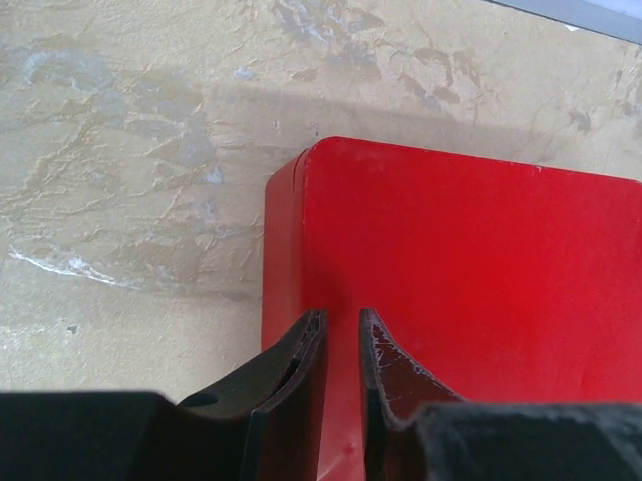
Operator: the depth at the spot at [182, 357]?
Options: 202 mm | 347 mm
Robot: 202 mm
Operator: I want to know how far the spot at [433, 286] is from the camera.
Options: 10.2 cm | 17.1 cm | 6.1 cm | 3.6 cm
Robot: 17.1 cm
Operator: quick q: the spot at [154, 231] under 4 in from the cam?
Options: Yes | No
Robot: No
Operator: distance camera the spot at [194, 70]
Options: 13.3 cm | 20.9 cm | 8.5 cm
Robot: 20.9 cm
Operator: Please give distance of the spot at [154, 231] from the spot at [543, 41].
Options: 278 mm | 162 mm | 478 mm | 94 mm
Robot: 278 mm
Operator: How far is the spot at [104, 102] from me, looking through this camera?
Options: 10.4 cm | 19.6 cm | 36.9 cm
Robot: 19.6 cm
